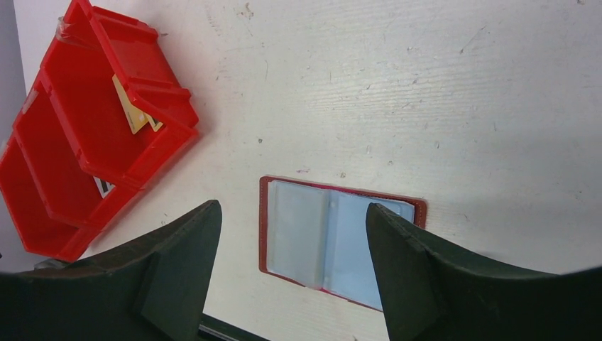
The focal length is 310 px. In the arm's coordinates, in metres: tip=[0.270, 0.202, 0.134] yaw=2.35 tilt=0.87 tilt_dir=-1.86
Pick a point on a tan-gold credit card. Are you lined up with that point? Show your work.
Tan-gold credit card: at (136, 126)
Where the gripper would land if lowered straight down: (371, 173)
Error right in the picture ≈ -0.298 m
Error up in the picture ≈ 0.041 m
Picture right, in the arm's axes = (cos(yaw), sin(yaw)) = (cos(2.35), sin(2.35)) = (-0.703, 0.711)
Picture up, in the arm's axes = (-sin(yaw), cos(yaw)) = (-0.711, -0.703)
Move = error right * picture right + error up * picture up = -0.298 * (-0.703, 0.711) + 0.041 * (-0.711, -0.703) = (0.180, -0.241) m
Goal = tip + move = (0.270, 0.202) + (0.180, -0.241) = (0.450, -0.039) m
Length of the move = sqrt(0.180^2 + (-0.241)^2) = 0.301 m
Lined up (within 0.02 m)? 0.301 >= 0.02, so no
